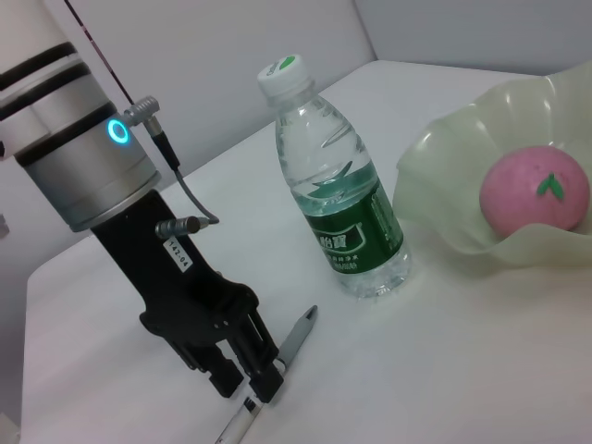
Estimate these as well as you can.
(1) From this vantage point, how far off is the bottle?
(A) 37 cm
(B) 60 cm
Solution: A
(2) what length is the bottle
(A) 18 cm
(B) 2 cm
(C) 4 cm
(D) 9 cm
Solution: A
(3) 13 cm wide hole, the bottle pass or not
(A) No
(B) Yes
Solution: B
